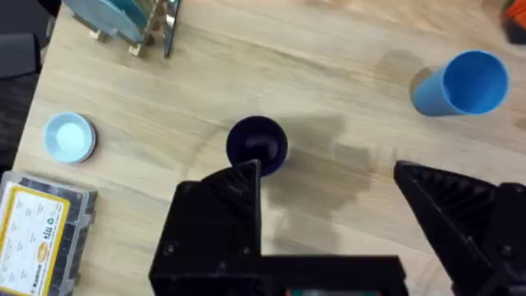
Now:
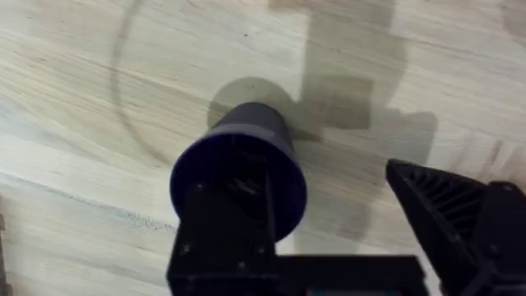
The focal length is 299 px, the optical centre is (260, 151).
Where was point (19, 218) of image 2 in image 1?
[106, 213]
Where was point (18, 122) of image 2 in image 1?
[128, 147]
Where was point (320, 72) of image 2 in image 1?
[296, 116]
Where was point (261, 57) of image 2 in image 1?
[266, 109]
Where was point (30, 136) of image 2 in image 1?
[132, 155]
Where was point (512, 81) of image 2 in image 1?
[391, 119]
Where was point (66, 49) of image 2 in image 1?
[166, 107]
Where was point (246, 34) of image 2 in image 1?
[258, 99]
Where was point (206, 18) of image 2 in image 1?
[239, 92]
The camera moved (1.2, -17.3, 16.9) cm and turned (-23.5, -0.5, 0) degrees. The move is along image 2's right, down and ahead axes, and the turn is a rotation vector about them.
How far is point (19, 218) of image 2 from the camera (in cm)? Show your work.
Match in image 1: (106, 213)
Lens distortion: small
Without the rotation = (106, 213) rotated by (23.5, 0.5, 0) degrees = (109, 89)
Shift in y = 89 − 218 = -129 px
Pixels from centre = 89 − 151 = -62 px
Depth = (focal length × move down − pixels from centre × move ahead) ÷ shift = (299 × (-17.3) − (-62) × 16.9) ÷ (-129) = (-5172.7 − (-1047.8)) ÷ (-129) = -4124.9 ÷ (-129) = 32.0 cm
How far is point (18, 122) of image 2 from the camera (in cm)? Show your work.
Match in image 1: (128, 147)
Lens distortion: small
Without the rotation = (128, 147) rotated by (23.5, 0.5, 0) degrees = (119, 17)
Shift in y = 17 − 122 = -105 px
Pixels from centre = 17 − 151 = -134 px
Depth = (focal length × move down − pixels from centre × move ahead) ÷ shift = (299 × (-17.3) − (-134) × 16.9) ÷ (-105) = (-5172.7 − (-2264.6)) ÷ (-105) = -2908.1 ÷ (-105) = 27.7 cm
